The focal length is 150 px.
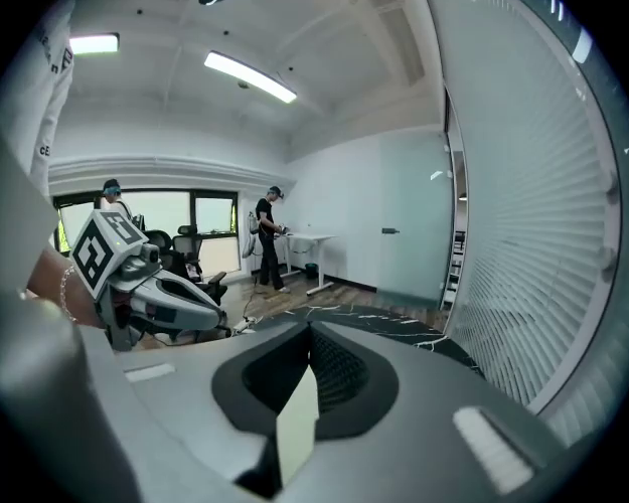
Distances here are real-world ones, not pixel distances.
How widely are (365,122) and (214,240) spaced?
3282 millimetres

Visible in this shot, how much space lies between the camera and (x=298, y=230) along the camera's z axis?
9.904ft

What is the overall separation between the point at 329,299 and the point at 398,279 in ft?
3.09

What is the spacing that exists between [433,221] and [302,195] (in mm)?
2222

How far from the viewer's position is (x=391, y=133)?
1.64m

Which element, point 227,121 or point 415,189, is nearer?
point 415,189

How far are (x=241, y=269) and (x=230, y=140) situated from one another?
8.079 ft

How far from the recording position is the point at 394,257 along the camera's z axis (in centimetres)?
183.5

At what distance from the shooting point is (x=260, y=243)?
9.985 feet

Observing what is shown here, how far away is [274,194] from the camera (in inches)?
88.32

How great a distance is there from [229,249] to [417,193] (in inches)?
128.15

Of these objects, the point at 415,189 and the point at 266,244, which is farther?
the point at 266,244

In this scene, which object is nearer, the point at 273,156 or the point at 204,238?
the point at 204,238

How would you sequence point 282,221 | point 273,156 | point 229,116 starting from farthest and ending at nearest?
1. point 282,221
2. point 273,156
3. point 229,116

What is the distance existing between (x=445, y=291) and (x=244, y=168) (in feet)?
10.62

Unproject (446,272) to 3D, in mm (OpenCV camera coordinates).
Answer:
(1557, 250, 1470)

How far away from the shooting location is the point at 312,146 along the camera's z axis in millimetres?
2531

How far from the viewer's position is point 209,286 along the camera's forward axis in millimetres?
1304

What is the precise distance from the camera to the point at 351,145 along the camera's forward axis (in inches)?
80.72

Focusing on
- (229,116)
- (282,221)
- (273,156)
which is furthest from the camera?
(282,221)

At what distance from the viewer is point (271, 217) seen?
221.3 centimetres

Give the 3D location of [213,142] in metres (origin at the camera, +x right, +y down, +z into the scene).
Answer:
(-1.621, -1.758, 1.861)

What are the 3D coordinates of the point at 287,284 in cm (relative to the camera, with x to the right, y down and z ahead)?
(-45.4, 54.9, 249.4)
